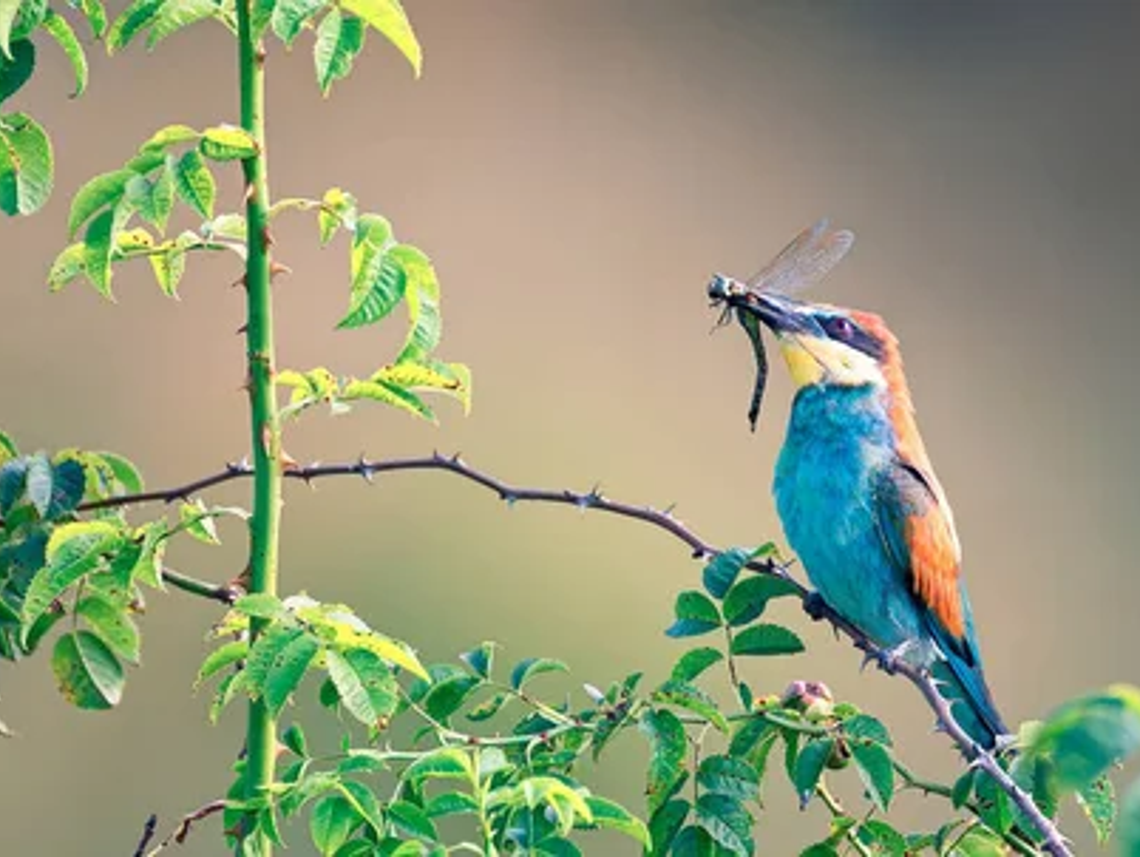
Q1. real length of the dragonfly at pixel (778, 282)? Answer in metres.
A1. about 0.102 metres

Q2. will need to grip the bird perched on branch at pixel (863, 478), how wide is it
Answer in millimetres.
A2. about 72 millimetres

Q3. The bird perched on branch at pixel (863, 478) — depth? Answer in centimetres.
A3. about 149.8 centimetres

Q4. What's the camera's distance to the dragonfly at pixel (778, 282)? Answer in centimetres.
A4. about 150.6 centimetres

